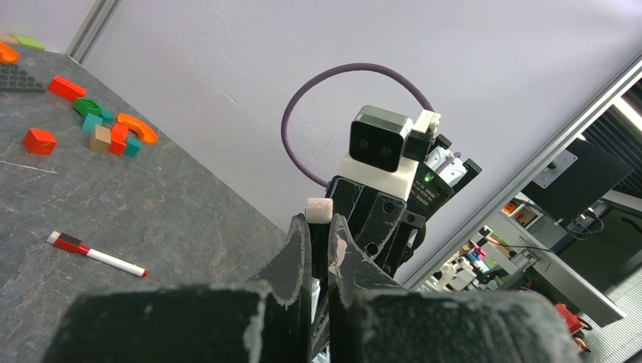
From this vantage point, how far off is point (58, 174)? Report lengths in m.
0.457
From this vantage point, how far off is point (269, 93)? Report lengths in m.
0.785
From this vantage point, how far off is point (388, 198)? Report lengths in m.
0.231
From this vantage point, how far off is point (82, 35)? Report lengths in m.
0.773
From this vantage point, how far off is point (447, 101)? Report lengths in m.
0.756
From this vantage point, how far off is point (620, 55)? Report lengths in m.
0.709
